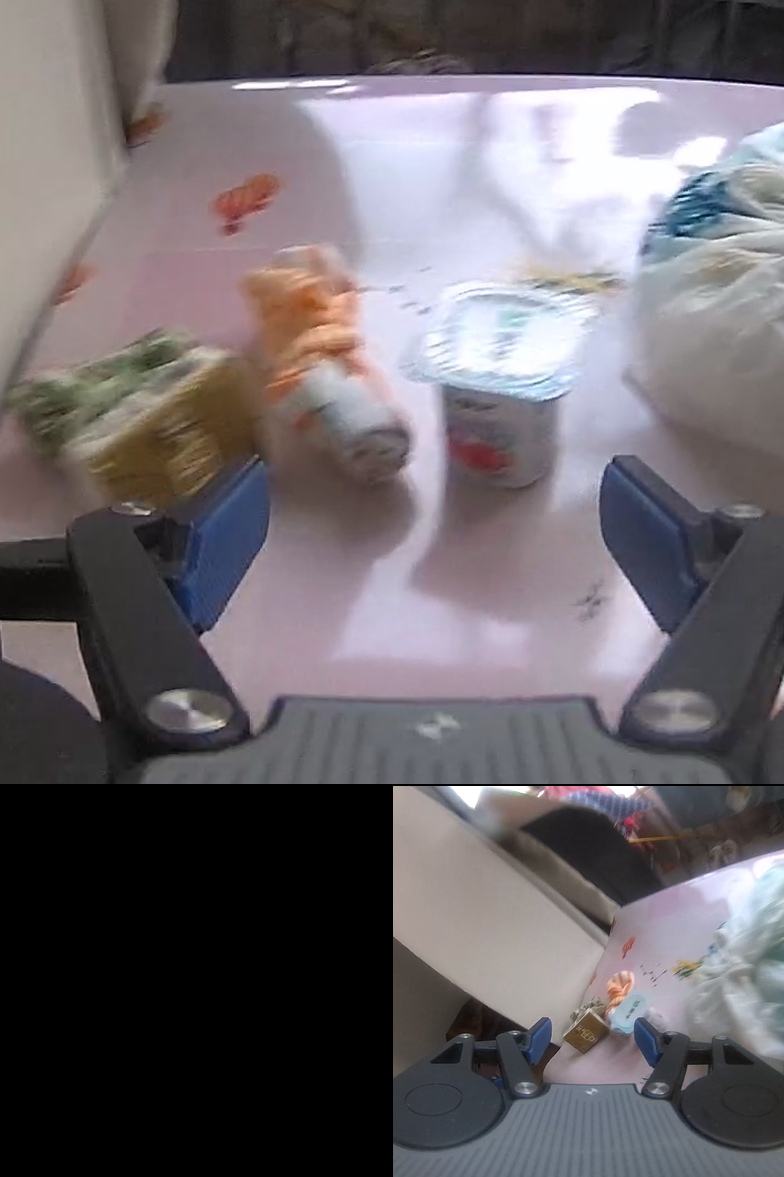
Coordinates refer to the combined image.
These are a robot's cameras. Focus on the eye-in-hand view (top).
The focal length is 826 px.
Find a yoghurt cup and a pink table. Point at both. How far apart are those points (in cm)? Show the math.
Yoghurt cup: pixel (502, 381), depth ≈ 29.3 cm
Pink table: pixel (492, 586), depth ≈ 28.4 cm
Offset in the image plane ≈ 7.5 cm
Depth offset = 29.3 − 28.4 = 0.9 cm
Distance = √(offset in the image plane² + depth offset²) = √(7.5² + 0.9²) = 7.6 cm
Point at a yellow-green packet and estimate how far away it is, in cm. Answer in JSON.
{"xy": [141, 414], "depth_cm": 28.7}
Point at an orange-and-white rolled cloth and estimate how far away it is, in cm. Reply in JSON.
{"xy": [320, 372], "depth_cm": 33.9}
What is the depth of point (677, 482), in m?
0.324
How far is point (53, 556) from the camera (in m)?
0.089
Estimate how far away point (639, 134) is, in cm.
57.7
